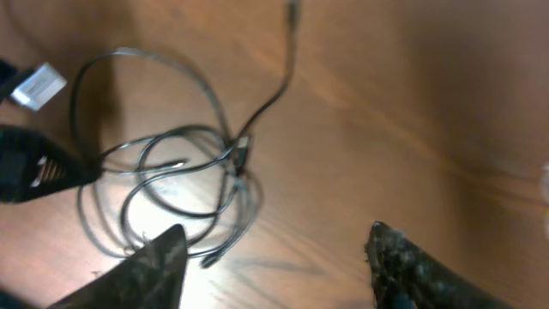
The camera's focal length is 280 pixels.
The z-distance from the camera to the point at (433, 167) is 0.335 m.
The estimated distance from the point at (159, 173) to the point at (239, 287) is 0.167 m.
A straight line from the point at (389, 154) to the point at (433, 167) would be 0.057 m long.
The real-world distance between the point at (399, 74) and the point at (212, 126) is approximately 0.232 m.
